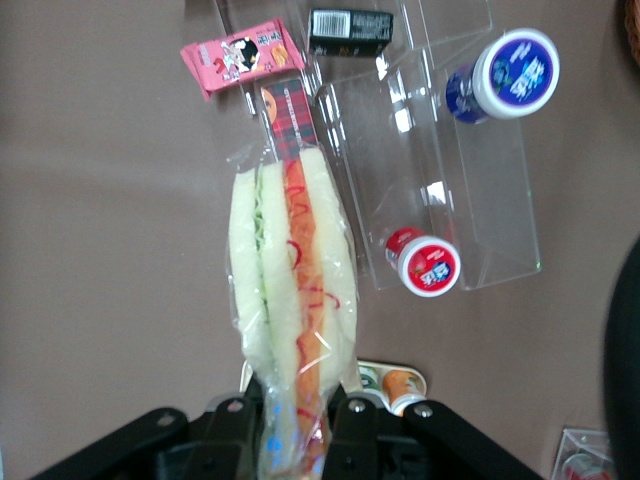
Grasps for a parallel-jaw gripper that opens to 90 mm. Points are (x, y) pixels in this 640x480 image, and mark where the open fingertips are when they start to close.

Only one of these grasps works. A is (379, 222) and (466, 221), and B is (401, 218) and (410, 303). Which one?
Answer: B

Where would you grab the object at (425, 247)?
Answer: [[395, 287], [449, 230]]

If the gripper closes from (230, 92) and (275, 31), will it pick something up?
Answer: No

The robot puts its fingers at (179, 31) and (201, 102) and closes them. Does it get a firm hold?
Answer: No

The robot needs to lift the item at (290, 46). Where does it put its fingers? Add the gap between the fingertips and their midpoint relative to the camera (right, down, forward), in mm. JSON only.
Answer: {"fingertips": [[233, 23], [257, 102]], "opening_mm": 87, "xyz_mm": [-89, -200, 434]}

